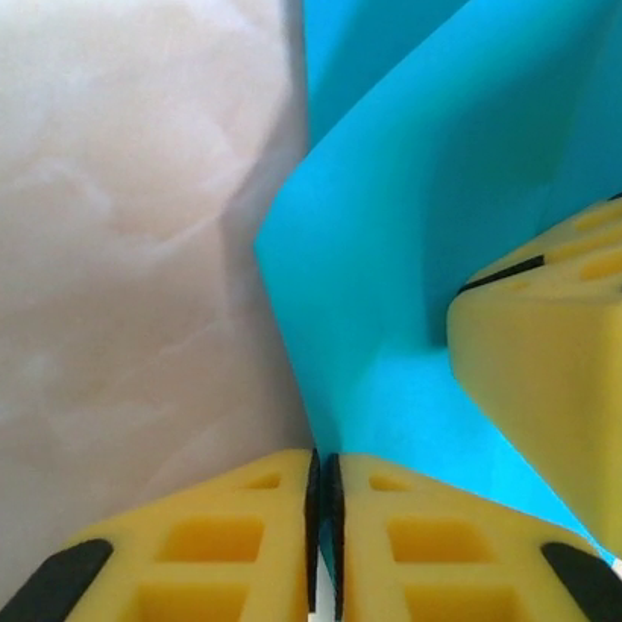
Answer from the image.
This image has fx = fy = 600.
What is the depth gap between the gripper fingertips and the teal sheet at pixel column 499, row 41, along the approach direction only? A rough figure will do. Tell me briefly.
Answer:
Close to 4 cm.
The teal sheet at pixel column 499, row 41: lateral and vertical shift needed to align the TCP? A rough figure will do. Answer in a sentence.
Answer:
Move 3 cm to the right and 6 cm up to align with the teal sheet at pixel column 499, row 41.
